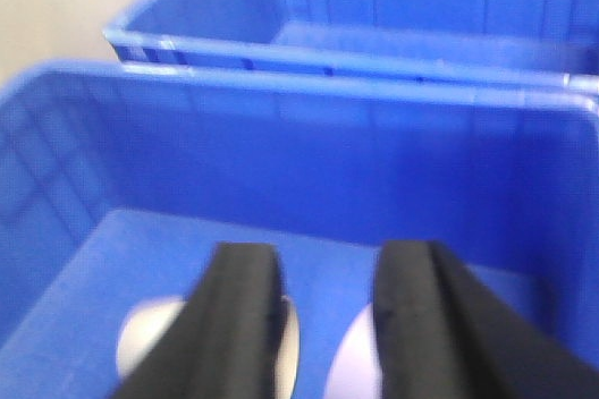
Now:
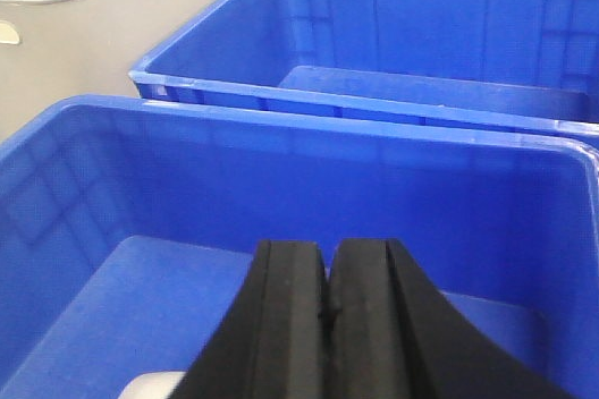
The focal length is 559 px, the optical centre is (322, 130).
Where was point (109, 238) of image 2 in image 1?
[94, 211]
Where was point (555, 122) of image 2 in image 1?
[564, 79]
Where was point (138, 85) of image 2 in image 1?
[116, 47]
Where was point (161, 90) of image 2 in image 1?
[140, 52]
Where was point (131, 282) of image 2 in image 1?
[117, 256]
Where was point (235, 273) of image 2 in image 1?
hidden
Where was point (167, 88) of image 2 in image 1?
[146, 51]
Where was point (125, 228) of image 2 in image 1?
[110, 201]
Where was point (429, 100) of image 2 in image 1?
[428, 57]
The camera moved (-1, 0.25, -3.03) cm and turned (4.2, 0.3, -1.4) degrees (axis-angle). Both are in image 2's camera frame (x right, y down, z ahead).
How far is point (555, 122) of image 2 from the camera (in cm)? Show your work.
Same point in image 1: (564, 79)
Lens distortion: small
Without the rotation = (564, 79) rotated by (-4.2, -0.3, 1.4) degrees = (560, 126)
Shift in x = 560 − 555 = 5 px, too small to triangulate
Depth ≈ 37.0 cm
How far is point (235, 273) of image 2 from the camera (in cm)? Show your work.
Same point in image 1: hidden, so can't triangulate
Depth ≈ 49.2 cm
